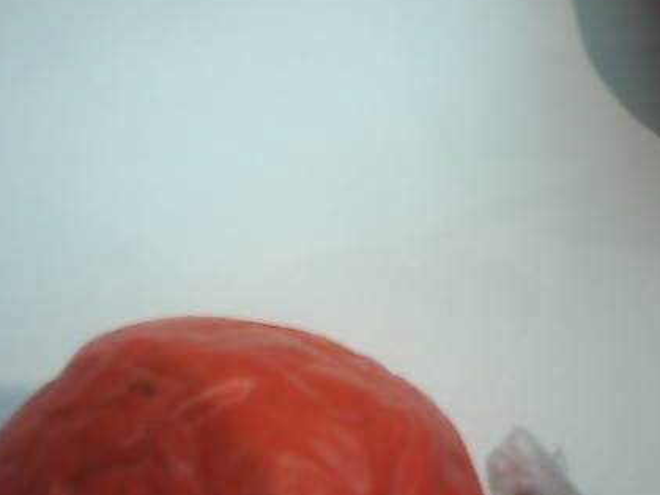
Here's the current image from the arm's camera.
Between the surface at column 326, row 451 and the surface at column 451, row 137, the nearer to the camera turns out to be the surface at column 326, row 451.
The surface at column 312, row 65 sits 16.8 cm from the camera.
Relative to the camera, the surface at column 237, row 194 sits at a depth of 15.5 cm.
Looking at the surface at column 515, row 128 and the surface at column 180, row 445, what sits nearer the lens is the surface at column 180, row 445.
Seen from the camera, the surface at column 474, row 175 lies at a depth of 16.7 cm.
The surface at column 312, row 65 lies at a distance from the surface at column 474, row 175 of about 4.6 cm.
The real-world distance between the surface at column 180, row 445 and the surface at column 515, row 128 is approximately 12.4 cm.
